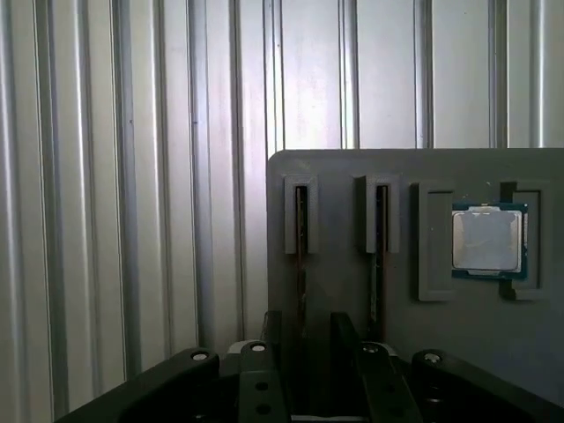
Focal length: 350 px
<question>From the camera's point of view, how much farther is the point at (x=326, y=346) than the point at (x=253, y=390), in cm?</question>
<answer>The point at (x=326, y=346) sits 8.9 cm further back.</answer>
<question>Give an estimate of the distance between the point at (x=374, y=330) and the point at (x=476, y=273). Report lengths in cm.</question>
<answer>Roughly 5.8 cm.</answer>
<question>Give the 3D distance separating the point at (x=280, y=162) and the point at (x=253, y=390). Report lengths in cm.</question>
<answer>It comes to 11.4 cm.</answer>
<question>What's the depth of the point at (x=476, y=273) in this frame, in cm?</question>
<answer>It's 17.2 cm away.</answer>
